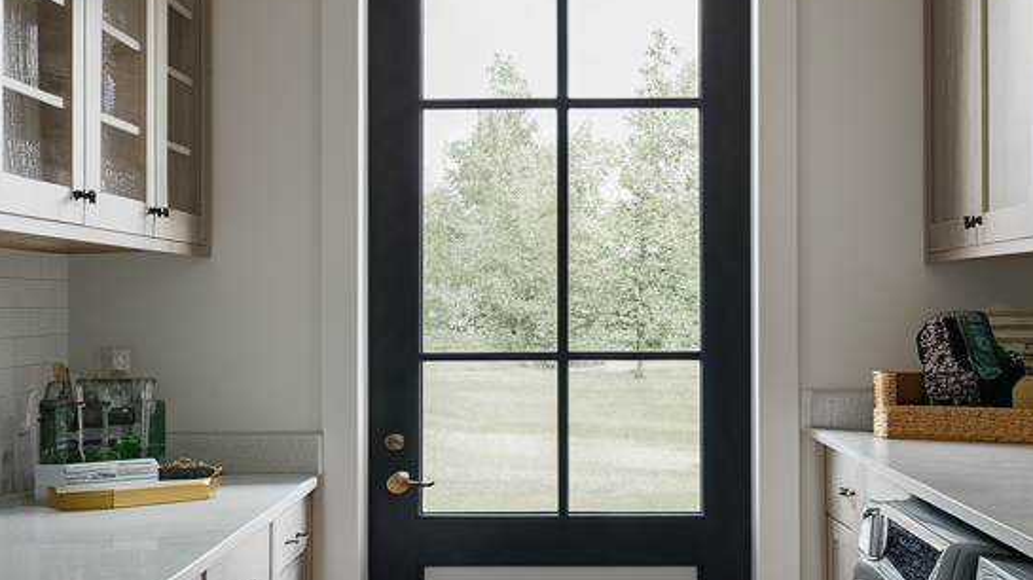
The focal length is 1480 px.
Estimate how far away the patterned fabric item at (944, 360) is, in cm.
320.3
